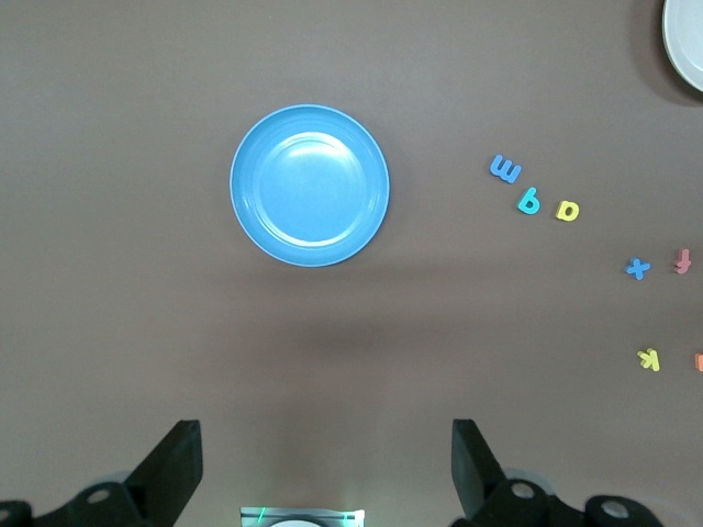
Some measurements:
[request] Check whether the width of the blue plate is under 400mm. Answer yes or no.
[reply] Yes.
